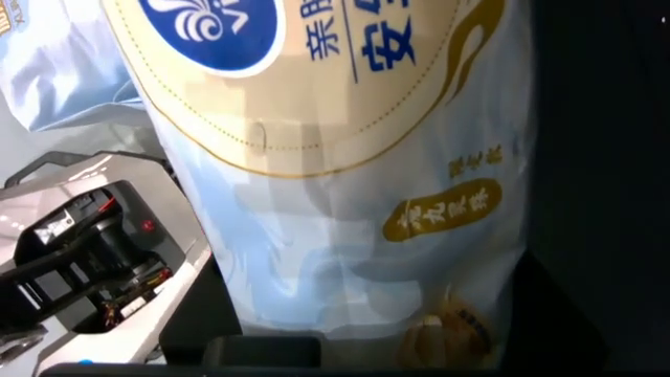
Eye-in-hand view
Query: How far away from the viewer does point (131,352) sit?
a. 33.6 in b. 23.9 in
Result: a. 33.6 in
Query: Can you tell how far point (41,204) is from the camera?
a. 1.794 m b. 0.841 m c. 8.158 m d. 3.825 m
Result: b. 0.841 m
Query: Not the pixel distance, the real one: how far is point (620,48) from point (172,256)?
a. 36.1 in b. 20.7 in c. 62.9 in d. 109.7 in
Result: a. 36.1 in
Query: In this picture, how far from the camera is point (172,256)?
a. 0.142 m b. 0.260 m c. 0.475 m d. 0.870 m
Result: d. 0.870 m
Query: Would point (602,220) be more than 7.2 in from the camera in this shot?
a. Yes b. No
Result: a. Yes
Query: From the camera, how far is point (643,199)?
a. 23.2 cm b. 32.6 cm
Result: a. 23.2 cm
